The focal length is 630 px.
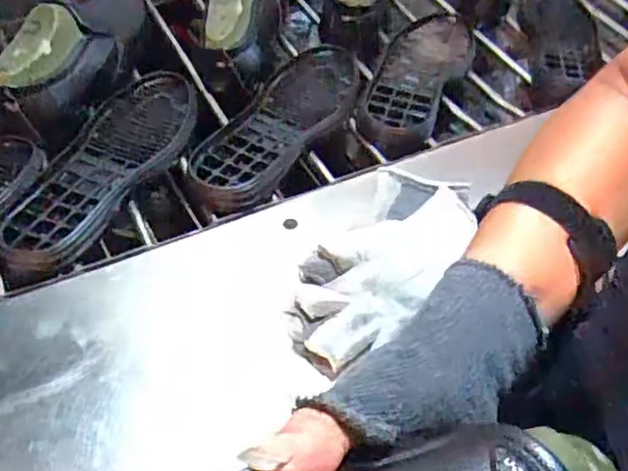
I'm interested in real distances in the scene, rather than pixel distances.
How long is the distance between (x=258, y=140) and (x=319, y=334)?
0.879 feet

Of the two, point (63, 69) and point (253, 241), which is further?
point (63, 69)

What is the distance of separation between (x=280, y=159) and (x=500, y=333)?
0.388 metres

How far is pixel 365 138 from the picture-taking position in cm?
67.2

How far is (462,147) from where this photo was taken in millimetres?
645

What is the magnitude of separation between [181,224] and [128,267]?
0.298 feet

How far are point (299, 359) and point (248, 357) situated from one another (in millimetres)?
39

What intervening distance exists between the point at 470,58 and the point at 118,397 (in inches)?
24.57

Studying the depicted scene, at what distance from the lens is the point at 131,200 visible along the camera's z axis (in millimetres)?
588

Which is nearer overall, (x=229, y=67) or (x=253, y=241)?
(x=253, y=241)

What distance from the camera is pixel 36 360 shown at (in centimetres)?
45.6

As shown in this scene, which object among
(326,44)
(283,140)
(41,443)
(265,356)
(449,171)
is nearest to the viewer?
(41,443)

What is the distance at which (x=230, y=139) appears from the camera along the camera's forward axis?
661 millimetres

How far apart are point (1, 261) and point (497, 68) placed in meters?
0.668

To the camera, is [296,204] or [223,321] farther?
[296,204]

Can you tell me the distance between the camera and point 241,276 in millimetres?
519

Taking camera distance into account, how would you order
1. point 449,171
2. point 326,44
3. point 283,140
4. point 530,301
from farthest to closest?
point 326,44, point 283,140, point 449,171, point 530,301

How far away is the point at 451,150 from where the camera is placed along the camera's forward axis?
2.104ft

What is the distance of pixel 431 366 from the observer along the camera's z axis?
0.262 meters

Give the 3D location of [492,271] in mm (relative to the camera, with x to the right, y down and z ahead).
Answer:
(91, 18, 320)

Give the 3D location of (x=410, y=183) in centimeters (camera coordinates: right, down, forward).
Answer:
(9.0, -4.8, 58.2)

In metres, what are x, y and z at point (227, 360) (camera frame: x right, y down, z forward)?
(-0.066, 0.095, 0.473)

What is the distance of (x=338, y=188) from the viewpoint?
0.602 m
